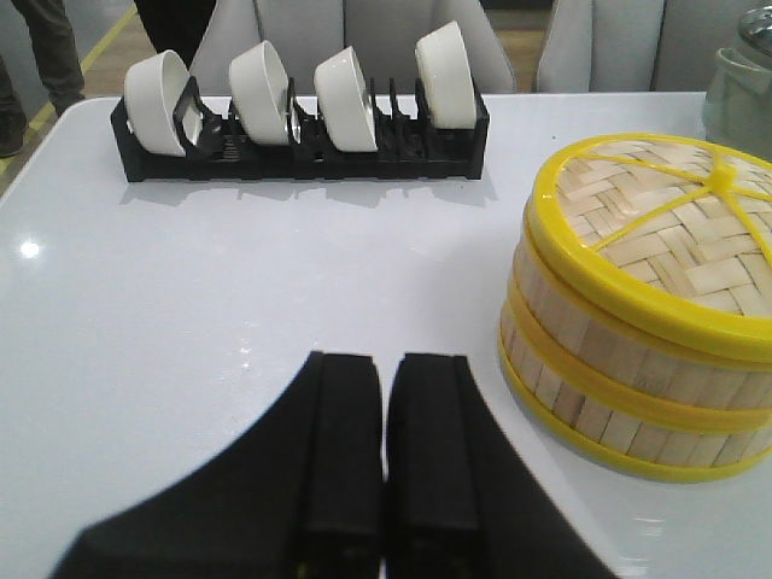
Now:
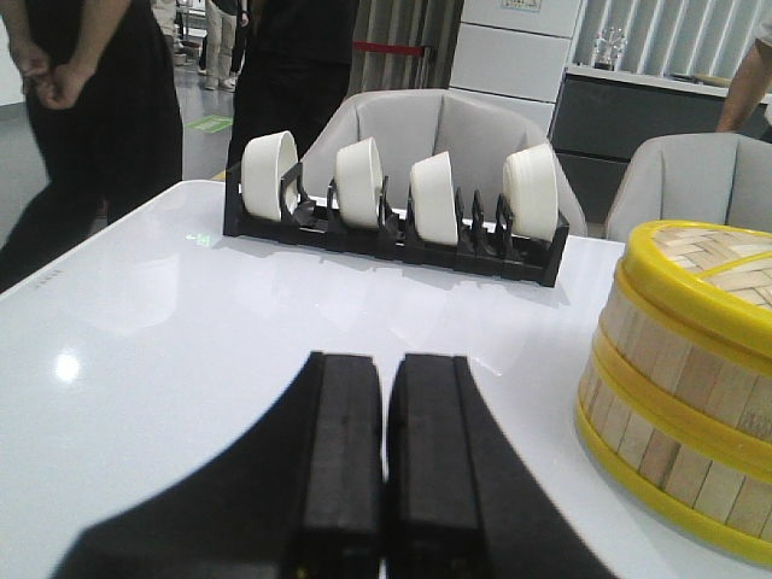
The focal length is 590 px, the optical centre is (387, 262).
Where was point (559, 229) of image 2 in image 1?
[479, 121]
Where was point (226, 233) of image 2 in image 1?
[130, 179]
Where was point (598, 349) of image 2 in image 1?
[512, 299]
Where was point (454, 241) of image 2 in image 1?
[373, 148]
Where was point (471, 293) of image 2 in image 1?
[398, 206]
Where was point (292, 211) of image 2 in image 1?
[196, 140]
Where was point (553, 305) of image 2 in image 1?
[481, 204]
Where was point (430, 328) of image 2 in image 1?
[358, 265]
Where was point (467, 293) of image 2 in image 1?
[394, 207]
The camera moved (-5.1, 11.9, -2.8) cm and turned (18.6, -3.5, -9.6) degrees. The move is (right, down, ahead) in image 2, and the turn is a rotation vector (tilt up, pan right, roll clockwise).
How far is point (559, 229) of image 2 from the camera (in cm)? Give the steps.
In image 1: (479, 121)
Lens distortion: small
Corrected for the turn = (479, 121) rotated by (-18.6, 3.5, 9.6) degrees = (520, 334)
Parallax in y = 334 - 229 = 105 px
Pixels from centre = 334 - 262 = 72 px
Depth = (focal length * move down - pixels from centre * move ahead) / parallax = (590 * 11.9 - 72 * (-2.8)) / 105 = (7021 - (-201.6)) / 105 = 7222.6 / 105 = 68.8 cm
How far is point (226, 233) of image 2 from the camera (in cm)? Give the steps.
In image 1: (130, 179)
Lens distortion: small
Corrected for the turn = (130, 179) rotated by (-18.6, 3.5, 9.6) degrees = (174, 333)
Parallax in y = 333 - 233 = 100 px
Pixels from centre = 333 - 262 = 71 px
Depth = (focal length * move down - pixels from centre * move ahead) / parallax = (590 * 11.9 - 71 * (-2.8)) / 100 = (7021 - (-198.8)) / 100 = 7219.8 / 100 = 72.2 cm
